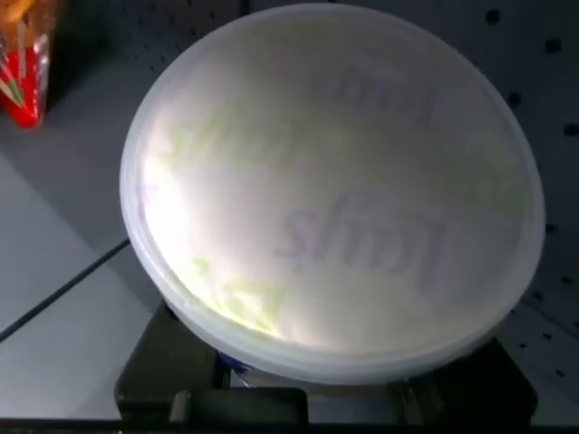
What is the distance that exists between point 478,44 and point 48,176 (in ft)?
1.04

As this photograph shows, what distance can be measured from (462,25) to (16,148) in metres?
0.35

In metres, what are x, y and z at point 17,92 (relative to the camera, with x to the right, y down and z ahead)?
(-0.231, -0.106, 0.323)

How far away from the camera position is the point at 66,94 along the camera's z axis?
37.1cm

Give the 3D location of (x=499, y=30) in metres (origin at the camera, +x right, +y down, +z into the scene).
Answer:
(0.088, -0.078, 0.171)

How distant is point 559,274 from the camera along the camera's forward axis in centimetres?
22.2

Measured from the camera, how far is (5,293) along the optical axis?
10.19 inches

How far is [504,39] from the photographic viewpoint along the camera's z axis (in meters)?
0.17

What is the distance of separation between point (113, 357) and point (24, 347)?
5.8 cm

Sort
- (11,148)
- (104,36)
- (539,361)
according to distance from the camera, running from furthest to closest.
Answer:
(104,36), (11,148), (539,361)

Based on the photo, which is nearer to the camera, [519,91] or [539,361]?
[519,91]

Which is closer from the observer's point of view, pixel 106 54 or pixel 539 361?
pixel 539 361

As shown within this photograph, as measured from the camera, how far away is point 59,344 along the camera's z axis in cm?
24.4

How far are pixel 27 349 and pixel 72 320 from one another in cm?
3.1

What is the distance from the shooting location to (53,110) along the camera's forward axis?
0.36 metres

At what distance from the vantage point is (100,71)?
0.39 metres

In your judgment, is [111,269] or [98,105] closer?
[111,269]

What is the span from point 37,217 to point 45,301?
0.239 ft

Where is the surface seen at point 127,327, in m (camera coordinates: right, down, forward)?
(-0.107, 0.074, 0.254)

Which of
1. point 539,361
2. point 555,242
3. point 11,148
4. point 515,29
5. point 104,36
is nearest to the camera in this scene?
point 515,29

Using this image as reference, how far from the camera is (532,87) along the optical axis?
0.574ft

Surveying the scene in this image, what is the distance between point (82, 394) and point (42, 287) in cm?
8.2

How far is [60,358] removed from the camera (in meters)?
0.24
